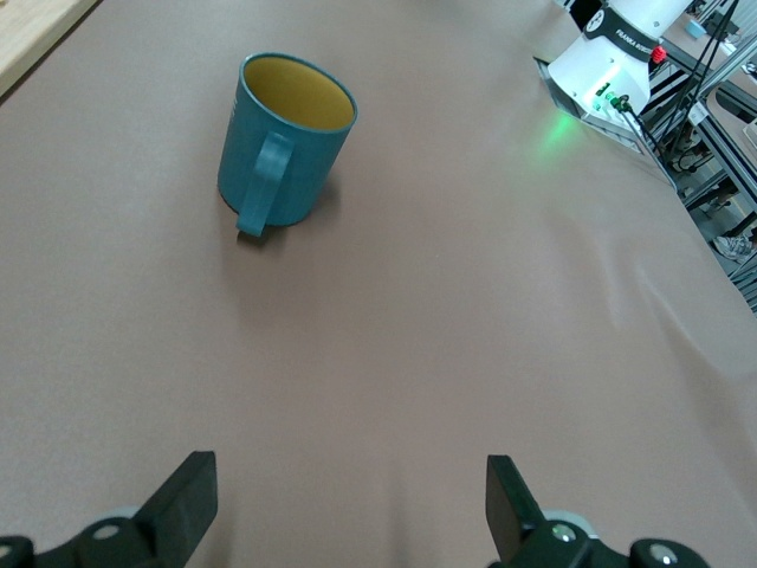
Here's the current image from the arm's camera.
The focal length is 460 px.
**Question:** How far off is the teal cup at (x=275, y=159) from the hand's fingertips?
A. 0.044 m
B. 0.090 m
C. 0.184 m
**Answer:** C

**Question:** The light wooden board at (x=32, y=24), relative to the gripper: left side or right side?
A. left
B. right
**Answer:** A

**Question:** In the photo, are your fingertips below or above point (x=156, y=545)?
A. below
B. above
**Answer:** B

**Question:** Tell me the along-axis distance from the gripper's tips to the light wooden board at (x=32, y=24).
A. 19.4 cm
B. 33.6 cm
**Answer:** A

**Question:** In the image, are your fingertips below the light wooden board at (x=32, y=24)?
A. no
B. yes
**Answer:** B

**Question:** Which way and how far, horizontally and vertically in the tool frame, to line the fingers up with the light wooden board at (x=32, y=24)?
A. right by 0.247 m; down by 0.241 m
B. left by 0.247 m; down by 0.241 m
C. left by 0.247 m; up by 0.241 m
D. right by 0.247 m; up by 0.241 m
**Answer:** C

